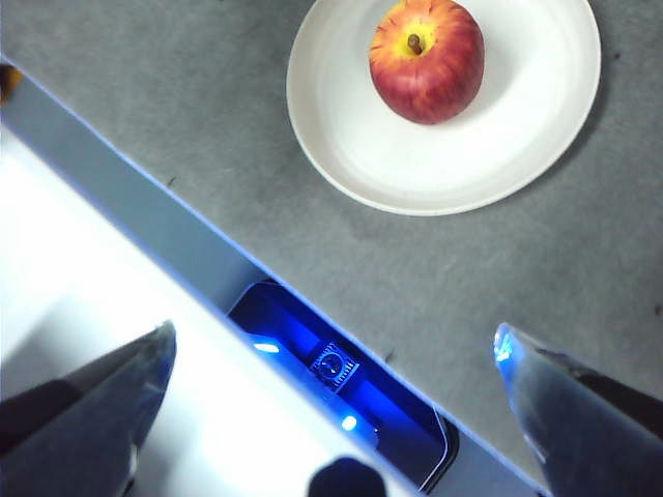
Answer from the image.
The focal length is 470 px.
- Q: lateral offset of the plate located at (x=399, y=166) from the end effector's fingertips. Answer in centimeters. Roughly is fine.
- 4 centimeters right
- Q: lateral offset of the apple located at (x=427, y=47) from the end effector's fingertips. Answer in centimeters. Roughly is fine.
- 5 centimeters right
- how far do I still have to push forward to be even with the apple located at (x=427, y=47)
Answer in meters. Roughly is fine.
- 0.18 meters
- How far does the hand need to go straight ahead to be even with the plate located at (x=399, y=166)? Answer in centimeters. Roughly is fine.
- 21 centimeters
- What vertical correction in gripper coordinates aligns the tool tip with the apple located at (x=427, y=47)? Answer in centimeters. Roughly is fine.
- 8 centimeters up
